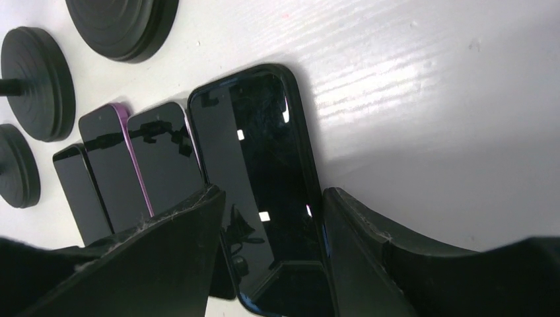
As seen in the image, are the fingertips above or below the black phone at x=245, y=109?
below
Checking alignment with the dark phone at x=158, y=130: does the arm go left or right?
left
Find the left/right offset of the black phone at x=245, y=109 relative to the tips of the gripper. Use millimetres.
15 mm to the left
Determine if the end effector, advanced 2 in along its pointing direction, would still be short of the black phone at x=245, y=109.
no
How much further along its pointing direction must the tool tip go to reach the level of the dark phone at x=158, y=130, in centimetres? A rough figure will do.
6 cm
